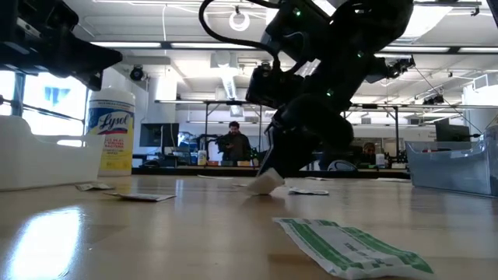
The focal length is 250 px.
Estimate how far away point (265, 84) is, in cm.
26.7
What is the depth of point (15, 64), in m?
0.35
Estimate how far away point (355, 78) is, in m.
0.29
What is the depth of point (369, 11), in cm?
27.7
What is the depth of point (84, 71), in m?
0.38
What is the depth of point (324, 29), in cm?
28.4
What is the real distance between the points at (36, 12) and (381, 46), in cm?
42.9
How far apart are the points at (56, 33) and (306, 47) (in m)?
0.33
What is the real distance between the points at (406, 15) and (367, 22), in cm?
6.0
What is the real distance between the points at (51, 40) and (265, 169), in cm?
33.1
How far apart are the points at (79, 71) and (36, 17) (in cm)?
8.4
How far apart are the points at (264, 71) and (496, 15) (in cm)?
39.4
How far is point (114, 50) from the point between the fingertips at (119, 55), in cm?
0.8
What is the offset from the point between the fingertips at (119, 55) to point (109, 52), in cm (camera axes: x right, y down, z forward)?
-1.1, -0.2, -0.7
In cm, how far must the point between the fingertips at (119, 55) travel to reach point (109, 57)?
1.4
